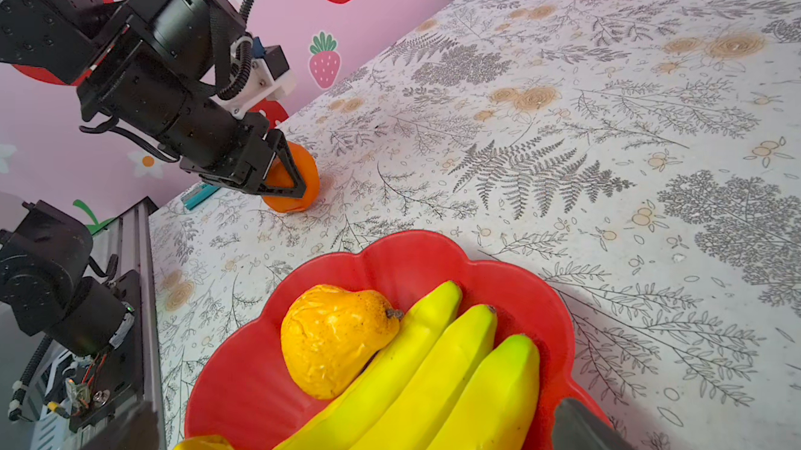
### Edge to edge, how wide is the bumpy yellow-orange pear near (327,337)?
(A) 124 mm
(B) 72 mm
B

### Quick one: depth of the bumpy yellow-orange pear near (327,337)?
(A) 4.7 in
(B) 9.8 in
B

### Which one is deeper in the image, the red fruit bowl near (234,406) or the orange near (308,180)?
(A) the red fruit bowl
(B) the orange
B

